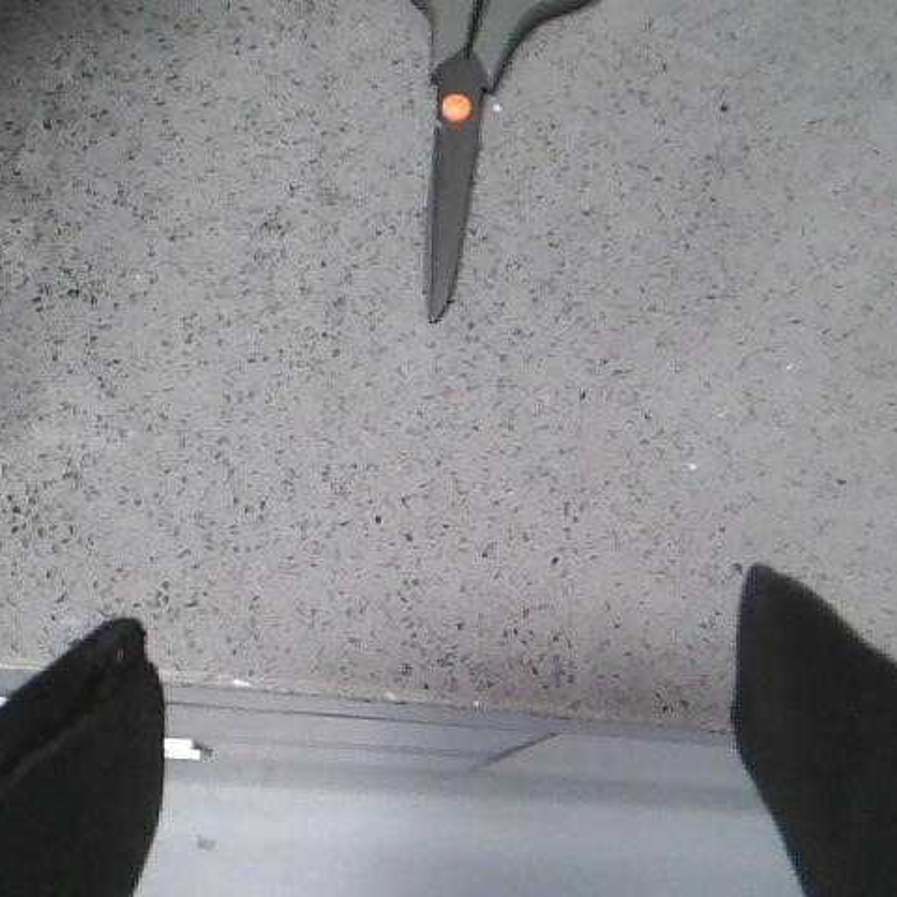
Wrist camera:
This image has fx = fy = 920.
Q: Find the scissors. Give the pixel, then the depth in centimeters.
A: column 453, row 131, 32 centimetres
